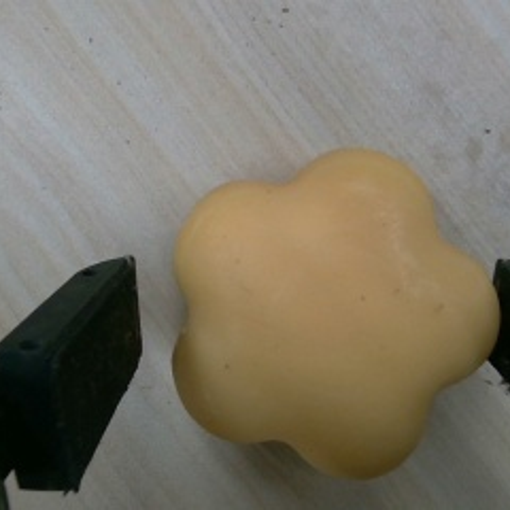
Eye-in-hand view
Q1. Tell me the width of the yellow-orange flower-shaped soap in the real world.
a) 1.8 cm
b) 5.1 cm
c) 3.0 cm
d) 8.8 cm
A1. b) 5.1 cm

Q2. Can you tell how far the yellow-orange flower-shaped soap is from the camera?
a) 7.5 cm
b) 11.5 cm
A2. a) 7.5 cm

